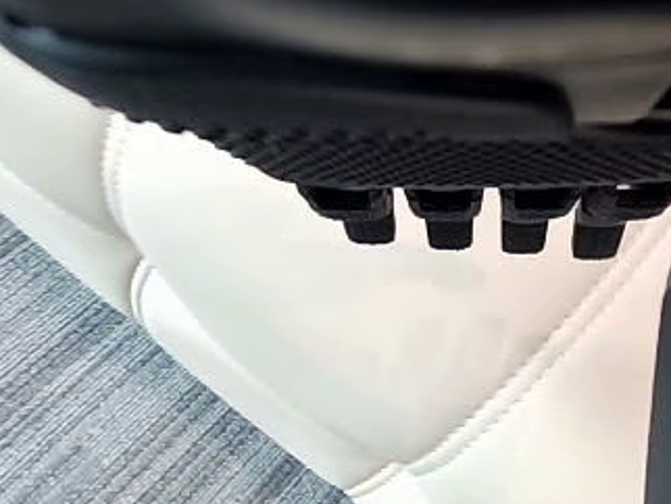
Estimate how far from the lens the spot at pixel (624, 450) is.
21.4 cm
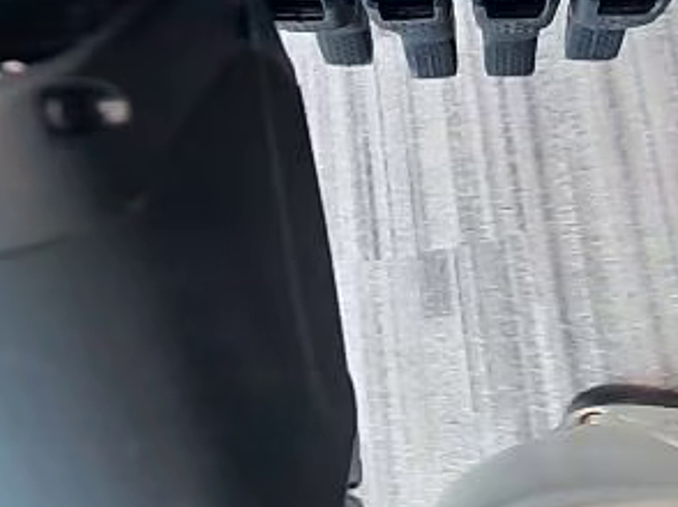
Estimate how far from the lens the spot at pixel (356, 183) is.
70.5 cm
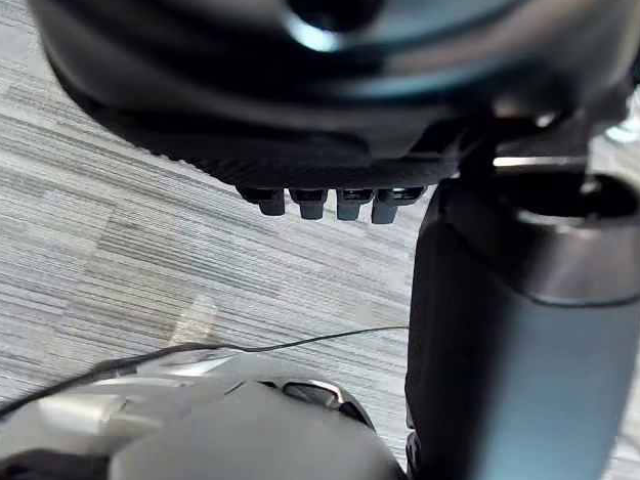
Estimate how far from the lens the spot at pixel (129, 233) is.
57.7 cm
